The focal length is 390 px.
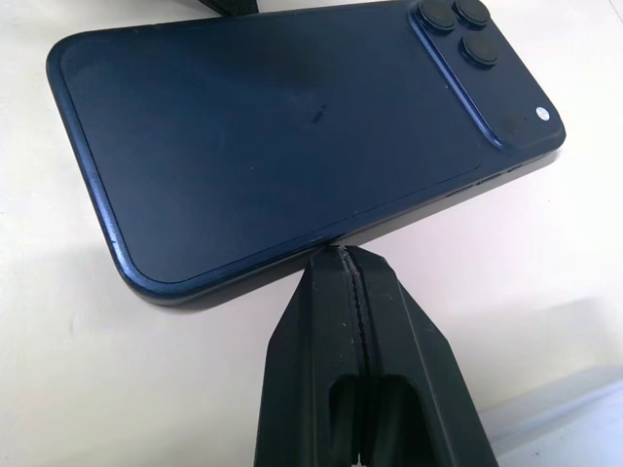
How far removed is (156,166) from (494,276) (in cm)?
10.4

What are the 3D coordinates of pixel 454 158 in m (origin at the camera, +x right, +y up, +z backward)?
(0.046, 0.023, -0.119)

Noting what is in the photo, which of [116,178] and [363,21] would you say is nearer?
[116,178]

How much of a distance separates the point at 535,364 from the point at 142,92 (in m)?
0.132

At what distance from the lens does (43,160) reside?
0.299 feet

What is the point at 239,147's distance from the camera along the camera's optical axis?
0.099 metres

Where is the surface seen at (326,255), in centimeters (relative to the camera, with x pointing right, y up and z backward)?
(0.4, -0.5, -8.3)

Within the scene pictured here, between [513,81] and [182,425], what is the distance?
0.158 meters

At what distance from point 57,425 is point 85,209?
47mm

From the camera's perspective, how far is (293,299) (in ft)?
0.240

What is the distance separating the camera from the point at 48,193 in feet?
0.292

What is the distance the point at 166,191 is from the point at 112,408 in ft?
0.164

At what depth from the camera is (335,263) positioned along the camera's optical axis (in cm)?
8.0

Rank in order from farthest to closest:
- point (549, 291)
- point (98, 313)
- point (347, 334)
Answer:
point (549, 291)
point (98, 313)
point (347, 334)

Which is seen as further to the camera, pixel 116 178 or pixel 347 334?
pixel 116 178

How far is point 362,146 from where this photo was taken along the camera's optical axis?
0.365 feet

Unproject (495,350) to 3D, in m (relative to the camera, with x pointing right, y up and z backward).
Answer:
(0.055, -0.034, -0.111)

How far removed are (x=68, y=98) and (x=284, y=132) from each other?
0.179 feet

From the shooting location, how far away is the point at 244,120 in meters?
0.102

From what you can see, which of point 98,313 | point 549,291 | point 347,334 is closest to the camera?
point 347,334

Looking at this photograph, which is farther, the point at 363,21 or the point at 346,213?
the point at 363,21

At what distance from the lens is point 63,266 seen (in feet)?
0.285

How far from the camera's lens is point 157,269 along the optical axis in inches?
3.25
